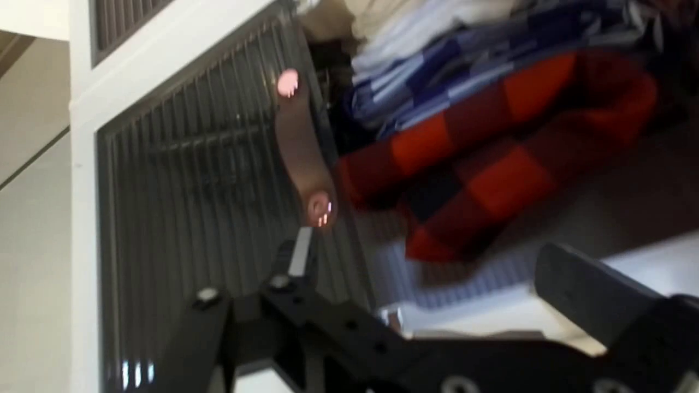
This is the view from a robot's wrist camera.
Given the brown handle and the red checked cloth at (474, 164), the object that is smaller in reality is the brown handle.
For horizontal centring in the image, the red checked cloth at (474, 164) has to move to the left.
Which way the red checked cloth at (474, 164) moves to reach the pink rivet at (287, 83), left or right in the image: left.
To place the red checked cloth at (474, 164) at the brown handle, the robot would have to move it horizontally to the left in the image.
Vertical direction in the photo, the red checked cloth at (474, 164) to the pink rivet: up.
